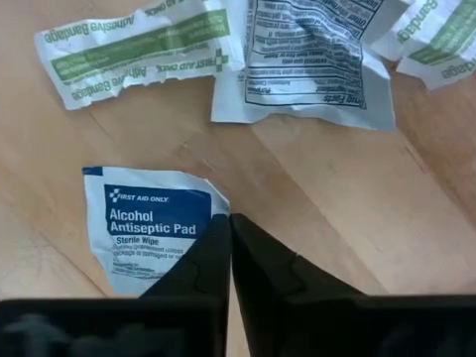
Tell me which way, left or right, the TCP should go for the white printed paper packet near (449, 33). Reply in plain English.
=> Confirmed: right.
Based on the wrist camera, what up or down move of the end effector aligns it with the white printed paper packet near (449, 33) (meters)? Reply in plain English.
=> 0.062m up in the tool frame.
